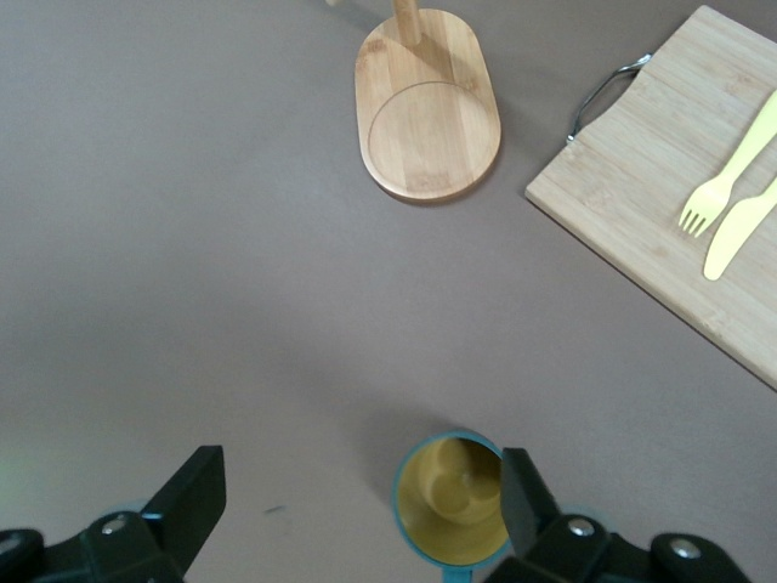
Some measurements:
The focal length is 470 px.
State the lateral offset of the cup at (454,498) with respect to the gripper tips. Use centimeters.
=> 6.1 cm to the right
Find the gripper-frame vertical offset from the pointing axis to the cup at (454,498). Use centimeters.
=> 12.1 cm down
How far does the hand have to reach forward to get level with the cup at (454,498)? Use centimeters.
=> 20.9 cm
